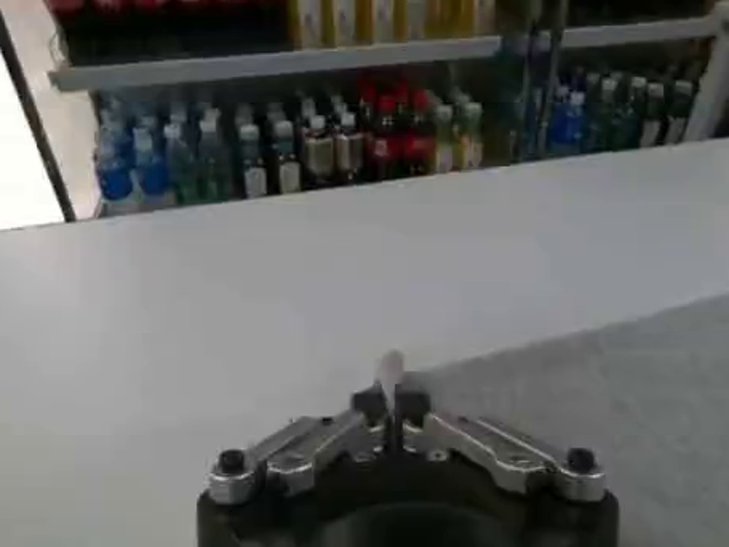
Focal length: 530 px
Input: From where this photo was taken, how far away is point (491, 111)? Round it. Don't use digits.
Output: one hundred twenty-two centimetres
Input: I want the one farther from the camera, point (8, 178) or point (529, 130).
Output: point (8, 178)
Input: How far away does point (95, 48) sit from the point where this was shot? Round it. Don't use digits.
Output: ninety-four centimetres
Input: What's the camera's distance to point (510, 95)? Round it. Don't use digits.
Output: one hundred fourteen centimetres
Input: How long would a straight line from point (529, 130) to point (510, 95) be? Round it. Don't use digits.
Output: nine centimetres
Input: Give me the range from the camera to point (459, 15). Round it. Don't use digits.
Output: one hundred seven centimetres
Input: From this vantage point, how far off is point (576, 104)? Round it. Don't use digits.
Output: one hundred twenty-one centimetres
